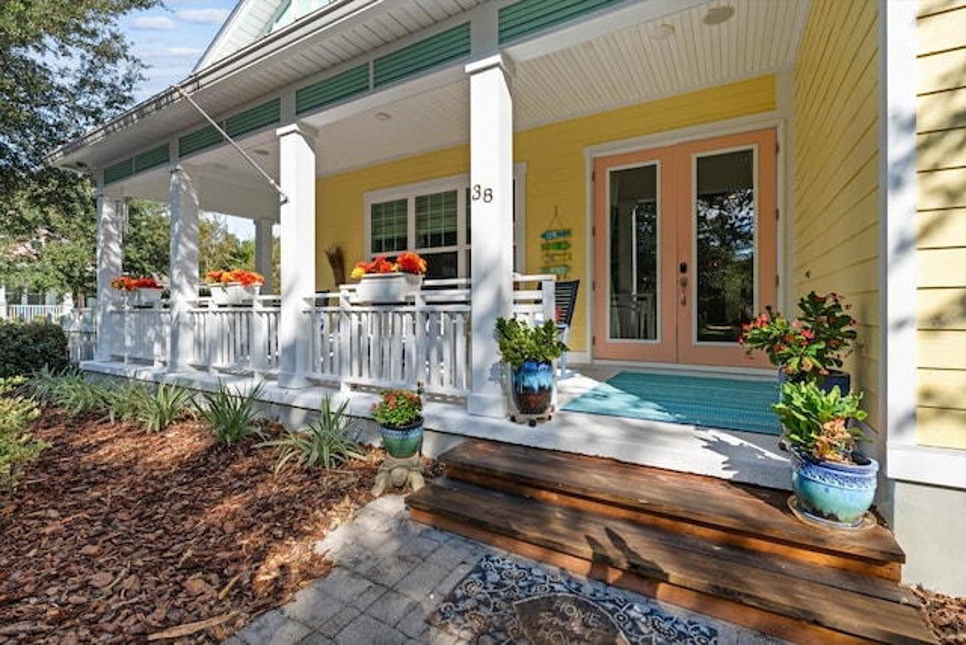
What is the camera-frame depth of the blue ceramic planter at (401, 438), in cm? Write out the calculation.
Edges: (380, 432), (423, 432)
Actual size parallel to the image plane ≈ 25.4 cm
Size in the image = 423 - 380 = 43 px
Focal length ≈ 460 px
Distance = focal length × actual size / size in the image = 460 × 25.4 / 43 = 271.7 cm
